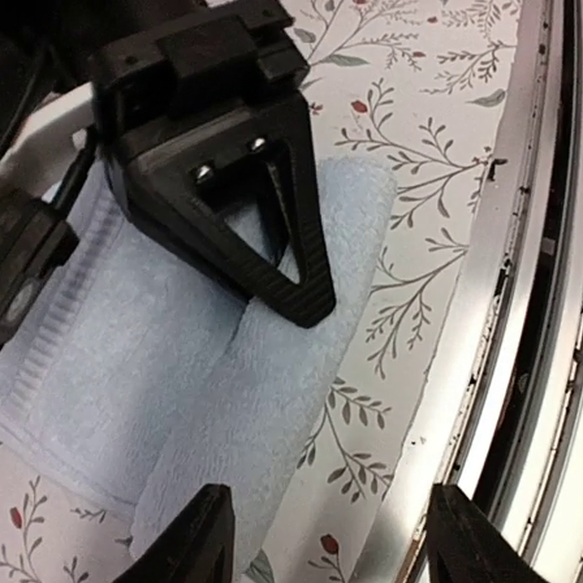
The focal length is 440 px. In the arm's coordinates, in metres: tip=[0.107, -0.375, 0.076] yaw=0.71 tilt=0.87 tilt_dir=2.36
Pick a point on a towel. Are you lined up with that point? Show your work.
Towel: at (132, 353)
Where the gripper would land if lowered vertically: (348, 490)
Offset right in the picture ≈ -0.099 m
Offset up in the picture ≈ 0.056 m
Picture right, in the arm's axes = (cos(yaw), sin(yaw)) = (cos(0.71), sin(0.71)) = (0.758, 0.652)
Picture up, in the arm's axes = (-sin(yaw), cos(yaw)) = (-0.652, 0.758)
Move = offset right × picture right + offset up × picture up = -0.099 × (0.758, 0.652) + 0.056 × (-0.652, 0.758) = (-0.112, -0.022) m
New position = tip + move = (0.107, -0.375) + (-0.112, -0.022) = (-0.005, -0.397) m
Distance to move = √((-0.112)² + (-0.022)²) = 0.114 m
Lined up (within 0.02 m)? 0.114 ≥ 0.02, so no
